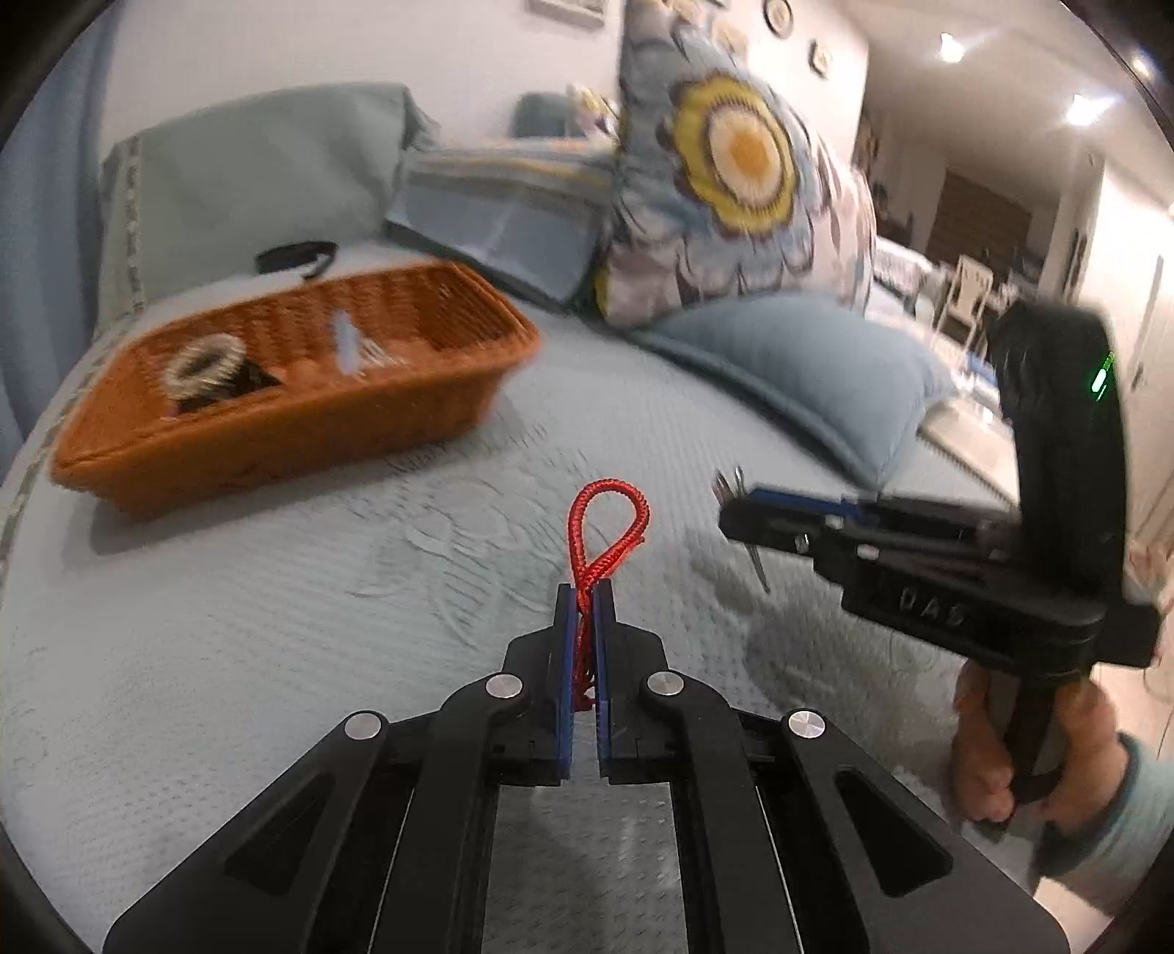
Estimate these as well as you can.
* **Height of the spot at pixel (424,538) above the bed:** 0 centimetres
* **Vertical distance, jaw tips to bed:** 4 centimetres
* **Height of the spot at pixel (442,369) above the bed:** 6 centimetres
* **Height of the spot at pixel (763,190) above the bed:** 18 centimetres
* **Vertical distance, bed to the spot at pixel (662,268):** 7 centimetres
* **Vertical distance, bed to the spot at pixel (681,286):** 6 centimetres
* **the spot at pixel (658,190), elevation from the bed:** 15 centimetres
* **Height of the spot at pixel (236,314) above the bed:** 6 centimetres
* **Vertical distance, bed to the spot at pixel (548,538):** 0 centimetres
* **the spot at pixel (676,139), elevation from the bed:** 20 centimetres
